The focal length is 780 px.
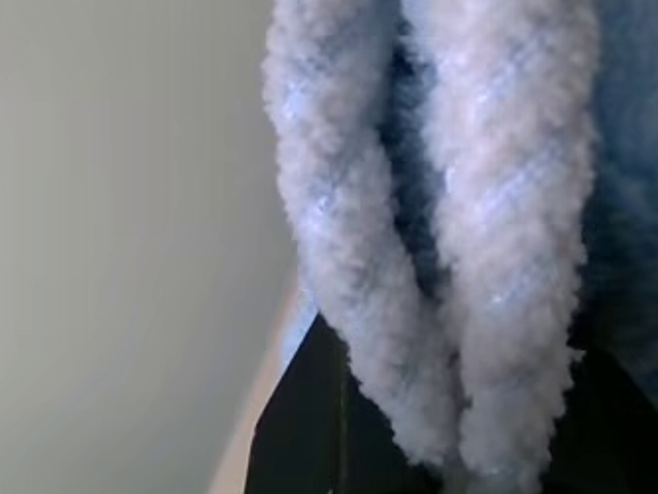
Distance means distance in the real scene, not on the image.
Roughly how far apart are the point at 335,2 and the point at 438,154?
0.051ft

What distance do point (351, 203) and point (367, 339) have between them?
11mm

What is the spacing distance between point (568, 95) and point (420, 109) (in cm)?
1.2

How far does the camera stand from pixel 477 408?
0.199 feet

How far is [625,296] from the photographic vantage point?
2.89 inches

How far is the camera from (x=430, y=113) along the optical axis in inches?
2.47

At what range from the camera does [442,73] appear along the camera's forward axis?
0.06m

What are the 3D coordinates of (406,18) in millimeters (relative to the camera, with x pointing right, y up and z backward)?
(7, 19, -65)

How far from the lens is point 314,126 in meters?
0.06

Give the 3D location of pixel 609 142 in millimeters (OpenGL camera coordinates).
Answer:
(25, 9, -68)

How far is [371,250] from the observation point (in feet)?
0.20

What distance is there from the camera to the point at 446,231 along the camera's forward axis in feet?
0.20

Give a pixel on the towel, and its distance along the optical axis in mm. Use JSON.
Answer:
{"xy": [517, 77], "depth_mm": 57}

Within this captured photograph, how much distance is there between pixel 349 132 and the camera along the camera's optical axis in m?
0.06
